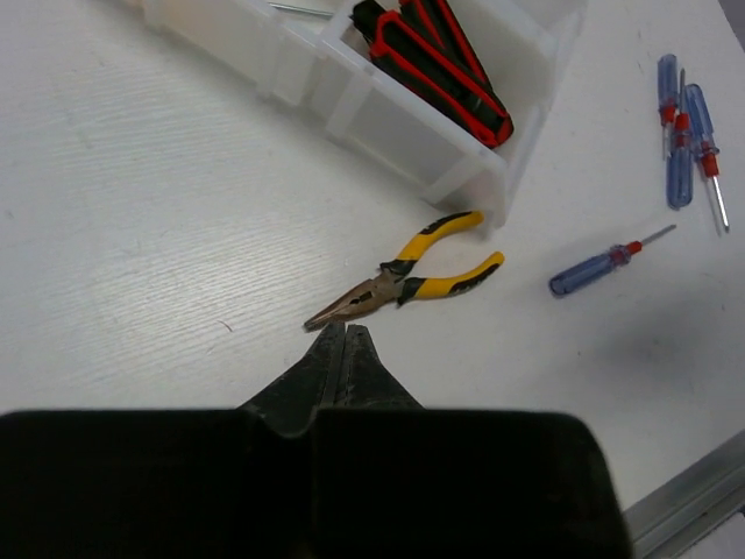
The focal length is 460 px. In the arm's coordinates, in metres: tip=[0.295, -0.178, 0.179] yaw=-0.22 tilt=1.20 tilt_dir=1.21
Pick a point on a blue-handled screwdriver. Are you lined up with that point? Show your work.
Blue-handled screwdriver: at (617, 256)
Spot straight below the gripper: (273, 376)
Gap right in the image ~ 0.286 m
Gap up in the image ~ 0.108 m
Image right, in the arm's axes = (cos(yaw), sin(yaw)) = (cos(-0.22), sin(-0.22)) = (0.976, -0.218)
Image up, in the arm's axes = (-sin(yaw), cos(yaw)) = (0.218, 0.976)
Move = gap right * image right + gap up * image up = 0.286 * (0.976, -0.218) + 0.108 * (0.218, 0.976) = (0.303, 0.043) m
Goal = tip + move = (0.295, -0.178) + (0.303, 0.043) = (0.598, -0.135) m
Length of the move = sqrt(0.303**2 + 0.043**2) = 0.306 m
Lined up (within 0.02 m)? 0.306 >= 0.02, so no
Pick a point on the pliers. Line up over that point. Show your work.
Pliers: at (391, 285)
Spot straight below the gripper: (273, 376)
Gap right in the image ~ 0.078 m
Gap up in the image ~ 0.065 m
Image right, in the arm's axes = (cos(yaw), sin(yaw)) = (cos(-0.22), sin(-0.22)) = (0.976, -0.218)
Image up, in the arm's axes = (-sin(yaw), cos(yaw)) = (0.218, 0.976)
Move = gap right * image right + gap up * image up = 0.078 * (0.976, -0.218) + 0.065 * (0.218, 0.976) = (0.090, 0.046) m
Goal = tip + move = (0.295, -0.178) + (0.090, 0.046) = (0.385, -0.132) m
Length of the move = sqrt(0.090**2 + 0.046**2) = 0.101 m
Lined up to begin with (within 0.02 m)? 0.101 >= 0.02, so no
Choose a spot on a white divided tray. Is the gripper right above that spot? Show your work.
White divided tray: at (309, 63)
Spot straight below the gripper: (273, 376)
Gap right in the image ~ 0.001 m
Gap up in the image ~ 0.189 m
Image right, in the arm's axes = (cos(yaw), sin(yaw)) = (cos(-0.22), sin(-0.22)) = (0.976, -0.218)
Image up, in the arm's axes = (-sin(yaw), cos(yaw)) = (0.218, 0.976)
Move = gap right * image right + gap up * image up = 0.001 * (0.976, -0.218) + 0.189 * (0.218, 0.976) = (0.042, 0.184) m
Goal = tip + move = (0.295, -0.178) + (0.042, 0.184) = (0.337, 0.006) m
Length of the move = sqrt(0.042**2 + 0.184**2) = 0.189 m
Lined up (within 0.02 m)? 0.189 >= 0.02, so no
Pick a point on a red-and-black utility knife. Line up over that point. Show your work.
Red-and-black utility knife: at (410, 55)
Spot straight below the gripper: (273, 376)
Gap right in the image ~ 0.065 m
Gap up in the image ~ 0.204 m
Image right, in the arm's axes = (cos(yaw), sin(yaw)) = (cos(-0.22), sin(-0.22)) = (0.976, -0.218)
Image up, in the arm's axes = (-sin(yaw), cos(yaw)) = (0.218, 0.976)
Move = gap right * image right + gap up * image up = 0.065 * (0.976, -0.218) + 0.204 * (0.218, 0.976) = (0.108, 0.185) m
Goal = tip + move = (0.295, -0.178) + (0.108, 0.185) = (0.403, 0.007) m
Length of the move = sqrt(0.108**2 + 0.185**2) = 0.214 m
Lined up to begin with (within 0.02 m)? 0.214 >= 0.02, so no
